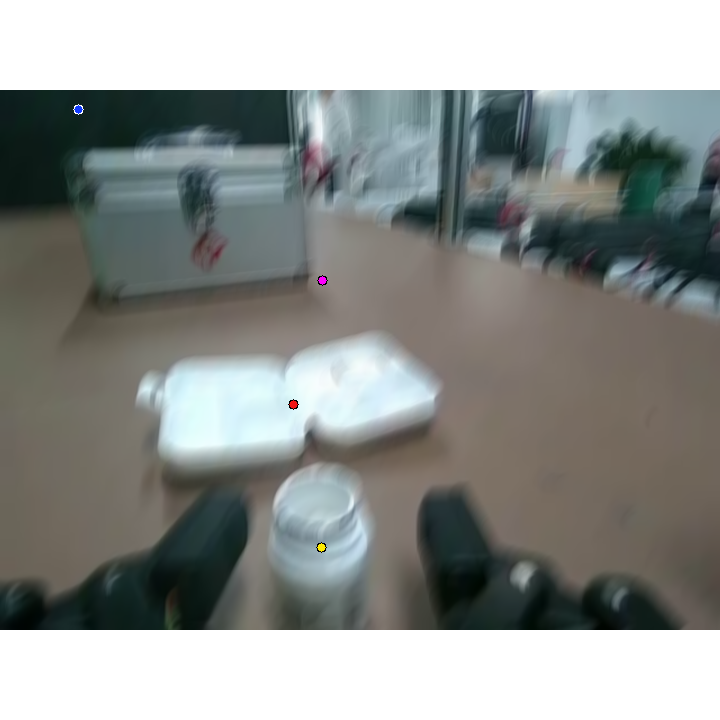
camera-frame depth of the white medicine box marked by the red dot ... 27 cm
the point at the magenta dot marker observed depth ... 59 cm
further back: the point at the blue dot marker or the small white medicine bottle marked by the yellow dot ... the point at the blue dot marker
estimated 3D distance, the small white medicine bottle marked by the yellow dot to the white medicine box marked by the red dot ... 15 cm
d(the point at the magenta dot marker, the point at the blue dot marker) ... 137 cm
